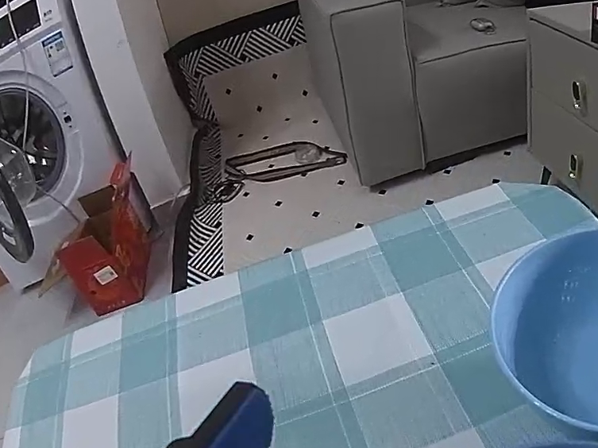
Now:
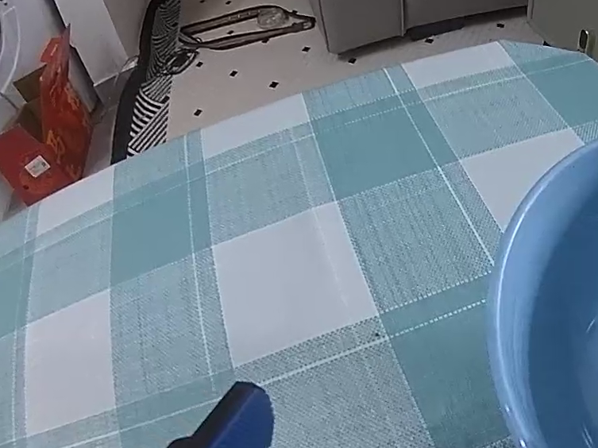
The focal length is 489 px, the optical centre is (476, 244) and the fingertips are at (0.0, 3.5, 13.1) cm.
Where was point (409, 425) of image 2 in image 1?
[458, 421]
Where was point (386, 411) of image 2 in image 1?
[441, 413]
